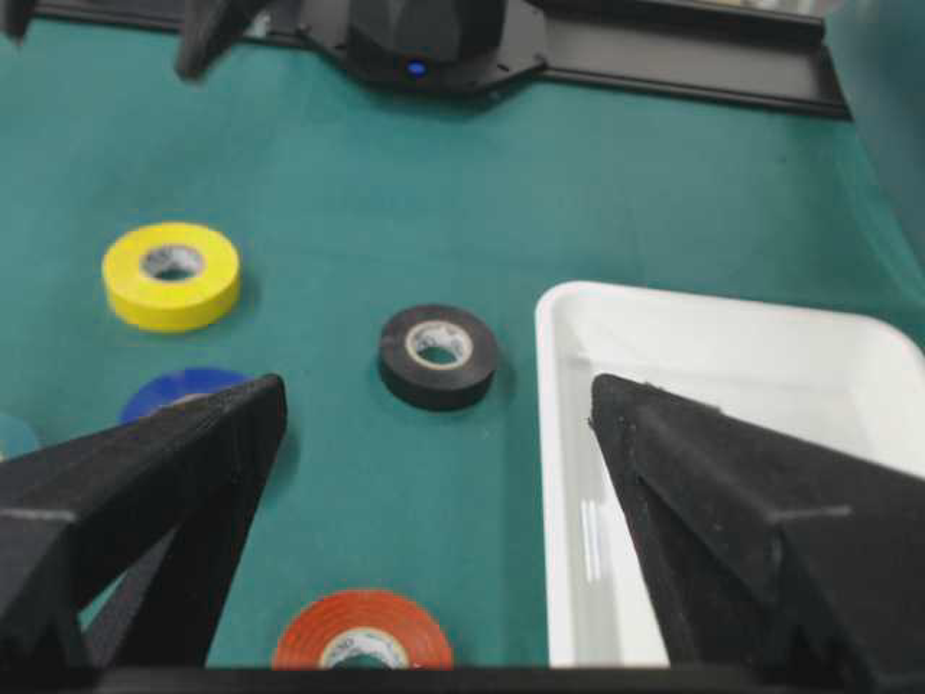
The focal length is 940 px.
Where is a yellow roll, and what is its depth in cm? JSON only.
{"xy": [171, 275], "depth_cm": 52.9}
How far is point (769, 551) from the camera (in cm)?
8.8
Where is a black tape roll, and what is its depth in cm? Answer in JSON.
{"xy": [422, 331], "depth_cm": 51.2}
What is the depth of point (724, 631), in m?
0.117
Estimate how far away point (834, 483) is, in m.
0.096
